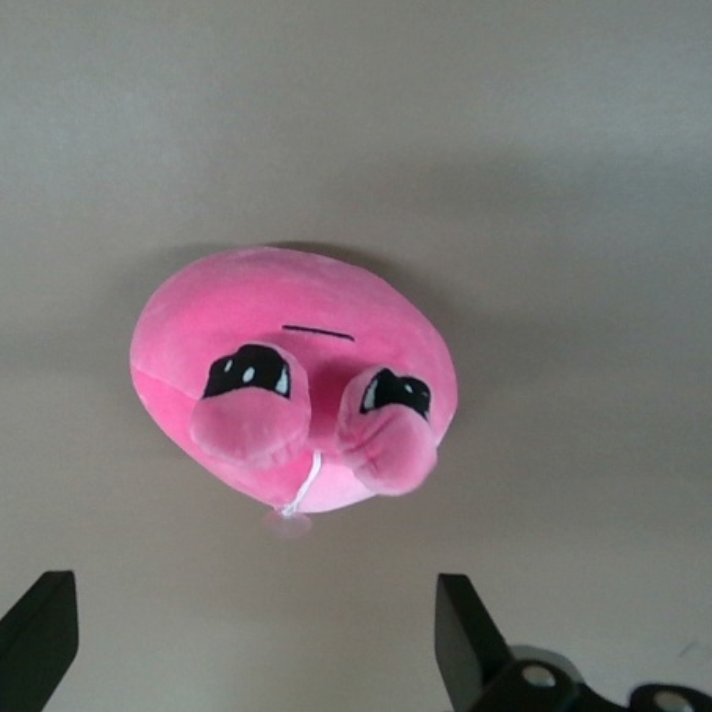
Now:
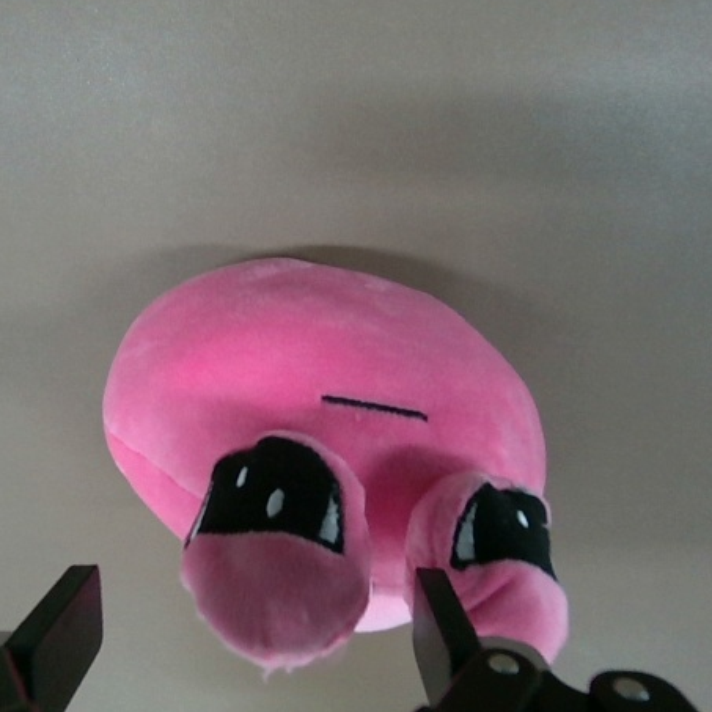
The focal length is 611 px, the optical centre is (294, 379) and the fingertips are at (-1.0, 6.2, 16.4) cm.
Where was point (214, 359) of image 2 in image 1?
[210, 306]
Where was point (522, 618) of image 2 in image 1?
[400, 437]
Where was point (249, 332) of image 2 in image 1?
[233, 288]
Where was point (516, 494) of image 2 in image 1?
[408, 378]
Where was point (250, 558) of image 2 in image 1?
[233, 402]
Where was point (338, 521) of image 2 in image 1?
[287, 383]
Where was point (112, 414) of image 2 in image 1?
[138, 355]
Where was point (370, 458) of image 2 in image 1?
[314, 363]
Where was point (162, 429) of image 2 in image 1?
[174, 358]
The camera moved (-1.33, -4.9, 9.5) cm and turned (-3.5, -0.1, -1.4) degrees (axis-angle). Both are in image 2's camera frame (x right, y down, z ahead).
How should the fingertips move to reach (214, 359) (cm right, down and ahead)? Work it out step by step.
Match in image 1: (210, 306)
Lens distortion: small
With the camera's turn undone = (210, 306) rotated by (3.5, 0.1, 1.4) degrees = (213, 266)
Shift in y = 266 - 359 = -93 px
Pixels from centre = 266 - 379 = -113 px
Depth = (focal length * move down - pixels from centre * move ahead) / shift = (611 * (-4.9) - (-113) * 9.5) / (-93) = (-2993.9 - (-1073.5)) / (-93) = -1920.4 / (-93) = 20.6 cm
Right of the camera = (x - centre x) * depth / focal length = (214 - 294) * 20.6 / 611 = -2.7 cm
Down from the camera = (y - centre y) * depth / focal length = (359 - 379) * 20.6 / 611 = -0.7 cm
From the fingertips = (right, down, depth) - fingertips = (-2.7, -0.7, 20.6) - (-1.0, 6.2, 16.4) = (-1.7, -6.9, 4.2) cm
Would closing now pinch that exact spot? no
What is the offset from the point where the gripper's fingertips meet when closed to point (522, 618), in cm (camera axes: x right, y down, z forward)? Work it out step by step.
Match in image 1: (400, 437)
Lens distortion: small
With the camera's turn undone = (400, 437) rotated by (3.5, 0.1, 1.4) degrees = (400, 402)
Shift in y = 402 - 618 = -216 px
Pixels from centre = 402 - 379 = 23 px
Depth = (focal length * move down - pixels from centre * move ahead) / shift = (611 * (-4.9) - 23 * 9.5) / (-216) = (-2993.9 - 218.5) / (-216) = -3212.4 / (-216) = 14.9 cm
Right of the camera = (x - centre x) * depth / focal length = (522 - 294) * 14.9 / 611 = 5.6 cm
Down from the camera = (y - centre y) * depth / focal length = (618 - 379) * 14.9 / 611 = 5.8 cm
From the fingertips = (right, down, depth) - fingertips = (5.6, 5.8, 14.9) - (-1.0, 6.2, 16.4) = (6.6, -0.4, -1.5) cm
Would closing now pinch that exact spot? no
